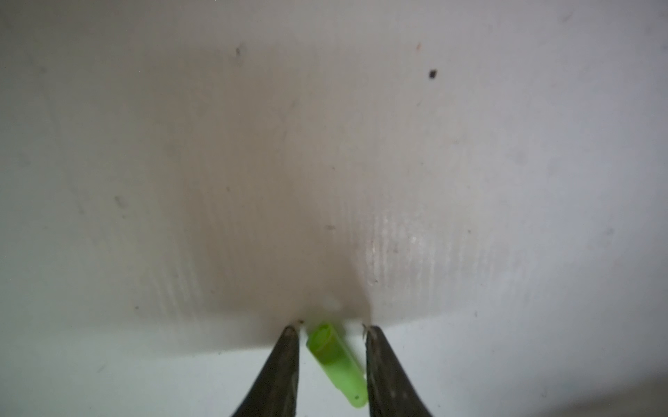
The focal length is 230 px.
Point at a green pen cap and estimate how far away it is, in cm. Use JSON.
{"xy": [325, 343], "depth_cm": 9.2}
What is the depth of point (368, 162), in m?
0.073
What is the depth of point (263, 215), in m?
0.076
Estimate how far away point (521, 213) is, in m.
0.085
